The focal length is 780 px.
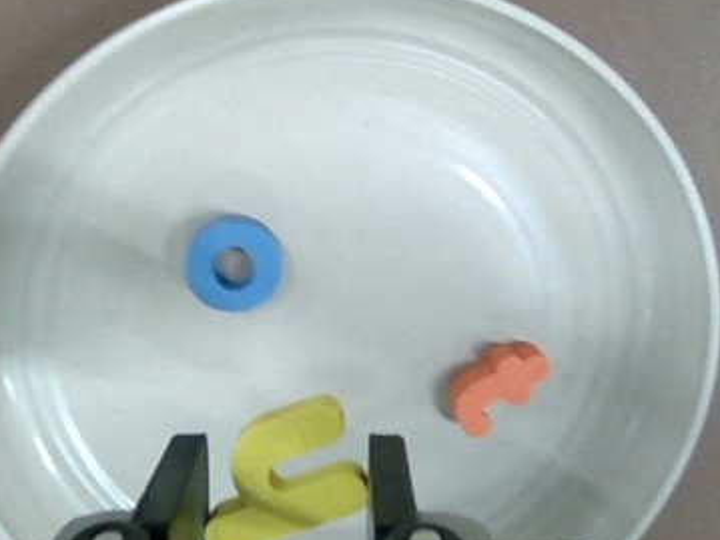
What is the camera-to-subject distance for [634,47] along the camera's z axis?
0.681 ft

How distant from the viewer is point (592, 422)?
231mm

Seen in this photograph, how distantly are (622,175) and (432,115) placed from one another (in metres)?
0.052

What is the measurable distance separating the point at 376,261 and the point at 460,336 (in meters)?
0.034

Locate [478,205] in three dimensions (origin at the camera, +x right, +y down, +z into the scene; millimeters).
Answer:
(32, -18, 212)

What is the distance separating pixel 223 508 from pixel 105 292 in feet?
0.249

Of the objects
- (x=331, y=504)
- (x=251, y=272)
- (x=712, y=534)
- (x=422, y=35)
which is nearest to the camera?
(x=331, y=504)

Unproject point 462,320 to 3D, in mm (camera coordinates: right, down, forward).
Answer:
(29, 14, 222)

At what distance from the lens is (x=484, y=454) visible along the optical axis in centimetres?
23.7

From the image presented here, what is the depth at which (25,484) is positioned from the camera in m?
0.210

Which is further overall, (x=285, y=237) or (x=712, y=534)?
(x=712, y=534)

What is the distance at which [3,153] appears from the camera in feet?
0.560

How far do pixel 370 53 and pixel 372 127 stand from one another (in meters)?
0.020

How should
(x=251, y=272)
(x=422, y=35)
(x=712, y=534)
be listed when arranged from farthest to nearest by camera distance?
(x=712, y=534)
(x=251, y=272)
(x=422, y=35)

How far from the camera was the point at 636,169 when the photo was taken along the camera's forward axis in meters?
0.199

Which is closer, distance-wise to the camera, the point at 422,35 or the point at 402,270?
the point at 422,35

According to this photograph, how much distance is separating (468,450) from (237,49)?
13.4 cm

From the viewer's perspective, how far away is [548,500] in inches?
9.34

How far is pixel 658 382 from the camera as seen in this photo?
221mm

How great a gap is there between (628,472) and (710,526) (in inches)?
2.28

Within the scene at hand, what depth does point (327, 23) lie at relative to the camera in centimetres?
18.3

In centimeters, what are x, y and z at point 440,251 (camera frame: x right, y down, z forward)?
(2.2, -0.5, 21.5)

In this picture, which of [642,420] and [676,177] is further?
[642,420]
